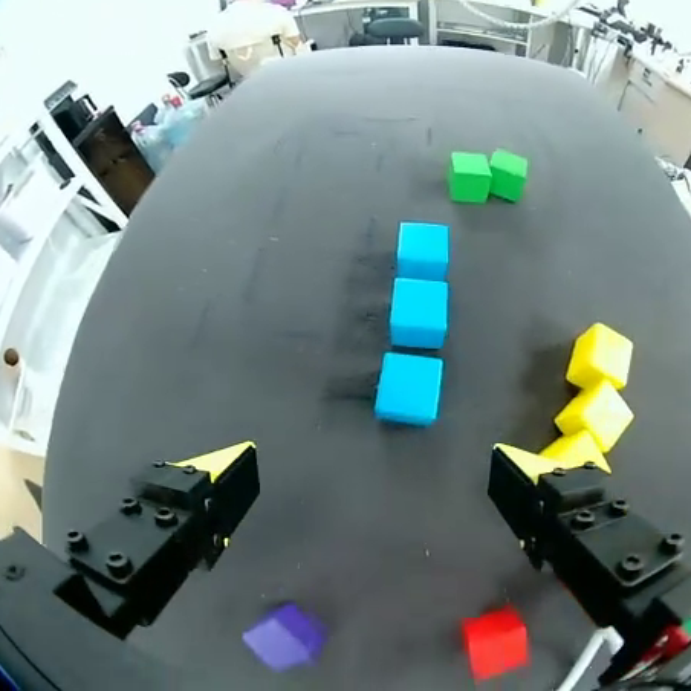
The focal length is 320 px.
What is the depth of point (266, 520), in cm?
15.8
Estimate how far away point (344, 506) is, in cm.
16.0
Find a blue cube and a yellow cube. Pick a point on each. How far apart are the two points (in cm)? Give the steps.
Blue cube: pixel (410, 384), depth ≈ 15.6 cm
Yellow cube: pixel (604, 353), depth ≈ 15.1 cm
Difference across the image ≈ 11.6 cm
Depth difference = 15.6 - 15.1 = 0.5 cm
Straight-line distance = √(difference across the image² + depth difference²) = √(11.6² + 0.5²) = 11.6 cm
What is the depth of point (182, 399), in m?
0.19
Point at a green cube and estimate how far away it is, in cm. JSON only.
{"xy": [471, 178], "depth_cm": 22.2}
